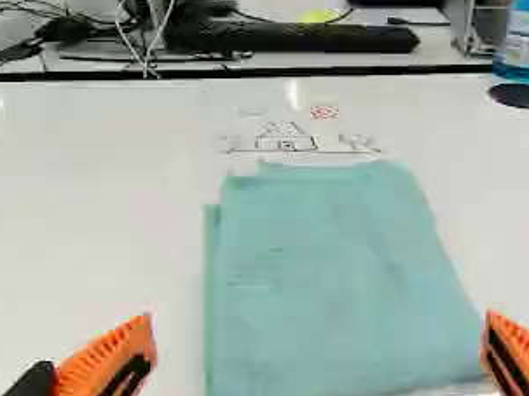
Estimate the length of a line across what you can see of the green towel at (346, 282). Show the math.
Physical size ≈ 19.1 cm
Opposite edges: (203, 290), (457, 277)
Size in pixels = √((457 - 203)² + (290 - 277)²) = 254 px
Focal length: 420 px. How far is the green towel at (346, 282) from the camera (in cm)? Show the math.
Depth = focal length × physical size / size in pixels = 420 × 19.1 / 254 = 31.6 cm
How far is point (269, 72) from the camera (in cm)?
68.8
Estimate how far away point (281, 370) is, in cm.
24.9
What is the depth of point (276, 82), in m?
0.649
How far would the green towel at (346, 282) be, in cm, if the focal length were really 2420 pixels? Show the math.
Depth = focal length × physical size / size in pixels = 2420 × 19.1 / 254 = 182.0 cm
